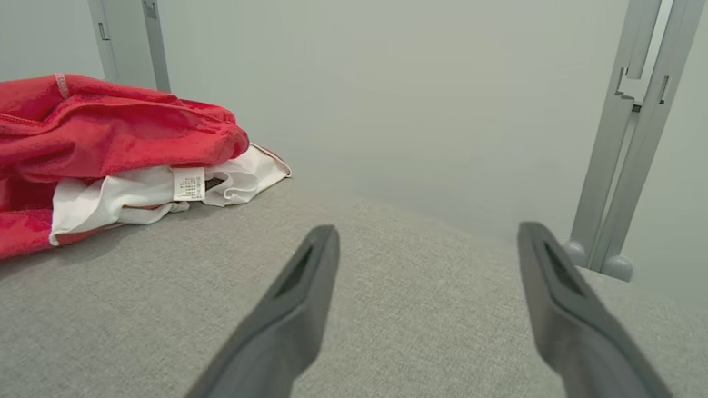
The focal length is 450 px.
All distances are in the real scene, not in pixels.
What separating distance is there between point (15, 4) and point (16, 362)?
89.7cm

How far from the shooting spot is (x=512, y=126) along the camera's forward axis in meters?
0.653

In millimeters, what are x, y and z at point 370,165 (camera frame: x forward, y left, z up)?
(845, -33, 62)

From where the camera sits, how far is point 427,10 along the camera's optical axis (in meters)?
0.675

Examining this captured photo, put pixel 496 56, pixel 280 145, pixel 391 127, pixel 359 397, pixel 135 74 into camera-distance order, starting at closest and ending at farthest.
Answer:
pixel 359 397, pixel 496 56, pixel 391 127, pixel 280 145, pixel 135 74

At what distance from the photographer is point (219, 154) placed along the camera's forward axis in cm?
44.6

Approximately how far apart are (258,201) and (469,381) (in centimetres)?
29.2

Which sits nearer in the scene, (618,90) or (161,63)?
(618,90)

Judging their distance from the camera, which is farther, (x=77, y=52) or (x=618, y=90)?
(x=77, y=52)

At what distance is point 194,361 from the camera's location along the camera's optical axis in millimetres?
276

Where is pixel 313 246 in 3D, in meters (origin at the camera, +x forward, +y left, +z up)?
(0.102, 0.009, -0.011)

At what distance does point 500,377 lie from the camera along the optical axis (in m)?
0.254

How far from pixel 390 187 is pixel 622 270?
0.412 metres

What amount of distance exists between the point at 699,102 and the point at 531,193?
251mm

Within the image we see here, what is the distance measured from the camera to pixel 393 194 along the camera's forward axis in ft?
2.725

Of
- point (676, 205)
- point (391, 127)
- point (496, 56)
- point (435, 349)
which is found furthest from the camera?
point (391, 127)

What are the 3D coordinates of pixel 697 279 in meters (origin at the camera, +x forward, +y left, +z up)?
(0.556, -0.471, -0.111)

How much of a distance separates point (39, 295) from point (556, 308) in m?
0.372

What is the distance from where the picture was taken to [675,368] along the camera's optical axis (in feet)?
0.845

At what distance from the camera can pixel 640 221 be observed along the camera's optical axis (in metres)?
0.582

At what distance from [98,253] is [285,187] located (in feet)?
0.616

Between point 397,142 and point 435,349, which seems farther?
point 397,142

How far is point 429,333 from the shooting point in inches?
11.34
